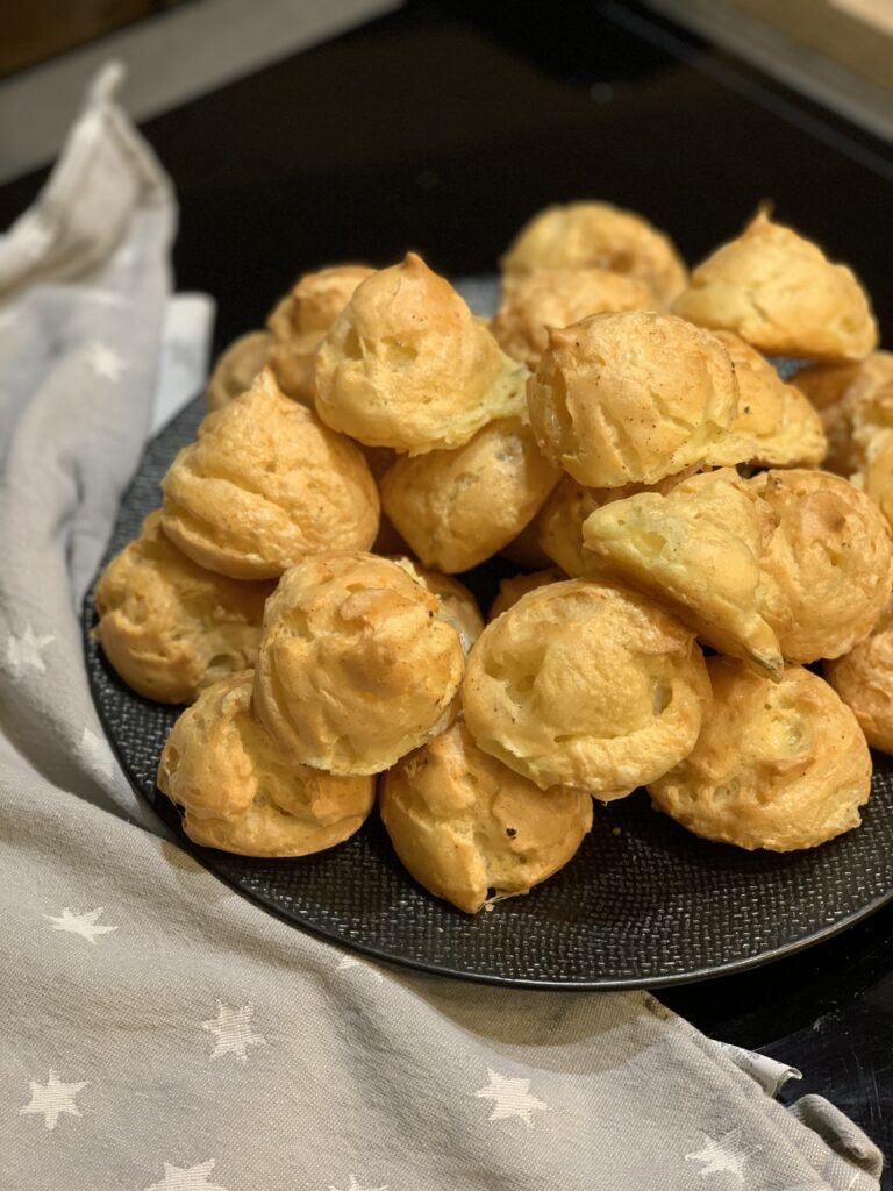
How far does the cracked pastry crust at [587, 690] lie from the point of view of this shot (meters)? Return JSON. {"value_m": 0.404}
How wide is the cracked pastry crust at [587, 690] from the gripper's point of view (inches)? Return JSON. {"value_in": 2.1}
